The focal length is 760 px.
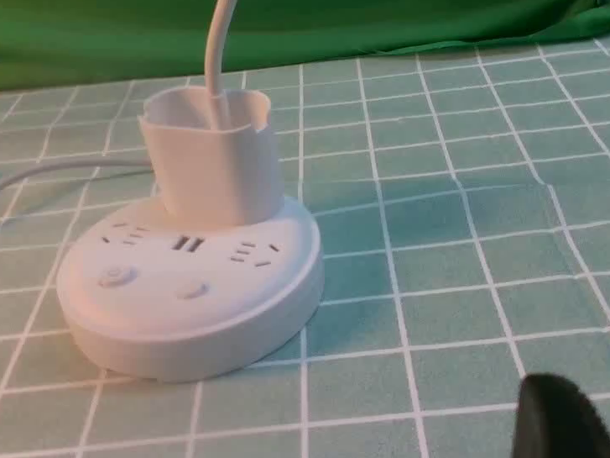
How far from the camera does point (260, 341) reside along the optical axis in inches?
13.67

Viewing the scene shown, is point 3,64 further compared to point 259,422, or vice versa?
point 3,64

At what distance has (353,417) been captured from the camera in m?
0.320

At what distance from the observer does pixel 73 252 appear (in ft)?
1.296

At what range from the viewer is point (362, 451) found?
30.5cm

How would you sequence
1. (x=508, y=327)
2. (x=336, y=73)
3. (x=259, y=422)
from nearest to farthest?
1. (x=259, y=422)
2. (x=508, y=327)
3. (x=336, y=73)

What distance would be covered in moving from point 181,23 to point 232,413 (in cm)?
39.4

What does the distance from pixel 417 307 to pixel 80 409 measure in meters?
0.163

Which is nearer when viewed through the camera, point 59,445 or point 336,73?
point 59,445

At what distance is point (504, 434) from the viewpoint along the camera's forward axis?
30.3cm

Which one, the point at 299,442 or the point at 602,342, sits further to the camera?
the point at 602,342

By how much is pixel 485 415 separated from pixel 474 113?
27.0 cm

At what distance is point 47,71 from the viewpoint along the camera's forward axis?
642 mm

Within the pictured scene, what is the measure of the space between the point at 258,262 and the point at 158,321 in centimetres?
5.6

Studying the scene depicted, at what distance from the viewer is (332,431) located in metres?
0.316

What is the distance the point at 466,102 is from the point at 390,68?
0.286 feet

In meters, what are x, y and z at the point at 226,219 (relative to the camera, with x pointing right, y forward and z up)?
(-0.041, 0.392, 0.005)

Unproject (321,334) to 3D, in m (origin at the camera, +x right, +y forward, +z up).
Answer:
(0.008, 0.363, -0.050)

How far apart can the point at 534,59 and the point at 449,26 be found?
7.4 cm

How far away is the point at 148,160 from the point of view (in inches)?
20.34

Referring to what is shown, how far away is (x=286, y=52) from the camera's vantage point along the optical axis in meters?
0.626

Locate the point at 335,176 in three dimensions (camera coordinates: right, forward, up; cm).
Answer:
(1.9, 48.0, 3.3)

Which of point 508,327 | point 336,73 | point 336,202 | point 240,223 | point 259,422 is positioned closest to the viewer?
point 259,422
